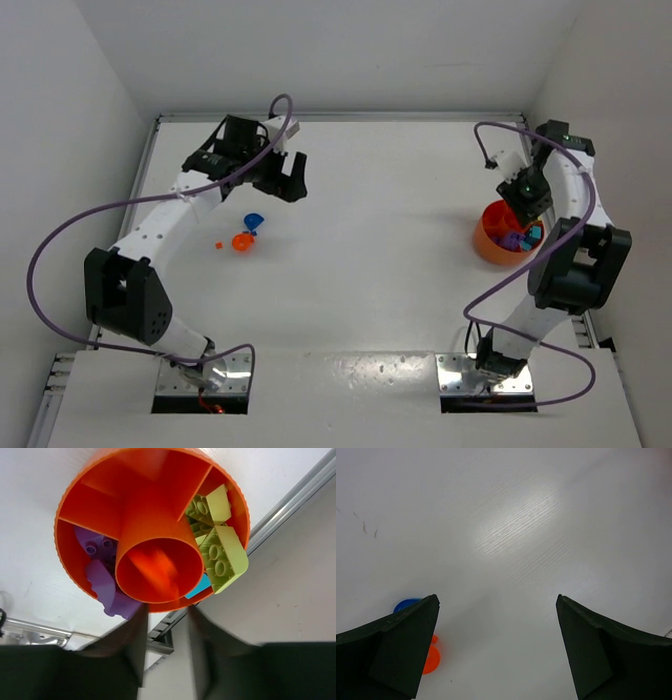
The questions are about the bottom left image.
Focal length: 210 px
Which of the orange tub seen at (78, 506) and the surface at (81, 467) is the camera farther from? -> surface at (81, 467)
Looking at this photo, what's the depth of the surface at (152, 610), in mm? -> 175
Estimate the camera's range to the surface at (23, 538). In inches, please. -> 9.3
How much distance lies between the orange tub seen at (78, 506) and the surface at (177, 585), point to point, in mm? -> 93
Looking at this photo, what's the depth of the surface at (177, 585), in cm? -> 16.5
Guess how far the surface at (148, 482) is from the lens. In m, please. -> 0.196
